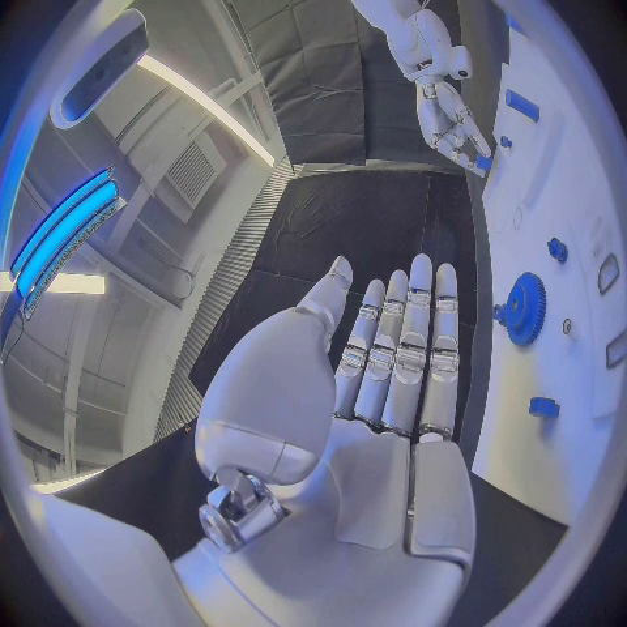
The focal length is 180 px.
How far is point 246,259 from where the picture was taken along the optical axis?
1265 millimetres

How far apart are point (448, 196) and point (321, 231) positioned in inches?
29.68

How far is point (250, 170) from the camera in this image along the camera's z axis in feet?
6.080

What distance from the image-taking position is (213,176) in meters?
1.623

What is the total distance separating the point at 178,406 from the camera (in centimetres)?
104.4

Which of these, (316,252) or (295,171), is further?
(295,171)

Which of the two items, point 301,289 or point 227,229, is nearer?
point 301,289

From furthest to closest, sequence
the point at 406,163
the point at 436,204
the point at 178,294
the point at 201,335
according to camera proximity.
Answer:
the point at 178,294, the point at 201,335, the point at 406,163, the point at 436,204

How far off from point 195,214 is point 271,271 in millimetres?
1439

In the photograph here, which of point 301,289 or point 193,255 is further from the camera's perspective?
point 193,255

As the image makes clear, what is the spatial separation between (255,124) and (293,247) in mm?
2018

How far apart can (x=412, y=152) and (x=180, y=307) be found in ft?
7.247

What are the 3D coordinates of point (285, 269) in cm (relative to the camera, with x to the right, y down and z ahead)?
(-17.6, -21.2, 99.1)

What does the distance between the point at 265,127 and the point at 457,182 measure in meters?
2.465

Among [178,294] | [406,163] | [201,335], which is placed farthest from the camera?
[178,294]

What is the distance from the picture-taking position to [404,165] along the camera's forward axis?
93.1 centimetres

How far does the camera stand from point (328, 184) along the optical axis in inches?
43.59

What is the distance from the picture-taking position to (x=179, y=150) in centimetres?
111.4

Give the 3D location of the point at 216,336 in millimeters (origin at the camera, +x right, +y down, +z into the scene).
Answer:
(-637, 107, 1017)

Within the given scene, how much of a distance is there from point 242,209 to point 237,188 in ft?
1.307

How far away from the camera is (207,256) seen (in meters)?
1.528

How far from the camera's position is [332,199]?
1.037 metres

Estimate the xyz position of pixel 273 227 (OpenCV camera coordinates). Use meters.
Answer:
(-0.304, -0.505, 1.187)
